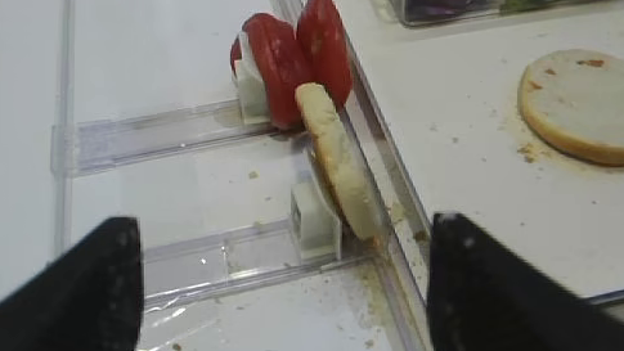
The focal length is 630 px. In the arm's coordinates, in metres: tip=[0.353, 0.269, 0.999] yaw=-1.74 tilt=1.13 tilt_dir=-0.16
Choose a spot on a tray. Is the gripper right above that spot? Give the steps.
Tray: at (602, 229)
Spot straight below the gripper: below the image
Gap right in the image: about 0.170 m
Gap up in the image: about 0.124 m
Image right, in the arm's axes = (cos(yaw), sin(yaw)) = (cos(-1.74), sin(-1.74)) = (-0.168, -0.986)
Image up, in the arm's axes = (-sin(yaw), cos(yaw)) = (0.986, -0.168)
Move = gap right * image right + gap up * image up = 0.170 * (-0.168, -0.986) + 0.124 * (0.986, -0.168) = (0.094, -0.188) m
Goal = tip + move = (0.353, 0.269) + (0.094, -0.188) = (0.447, 0.081) m
Length of the move = sqrt(0.094^2 + (-0.188)^2) = 0.210 m
Lined up (within 0.02 m)? 0.210 >= 0.02, so no
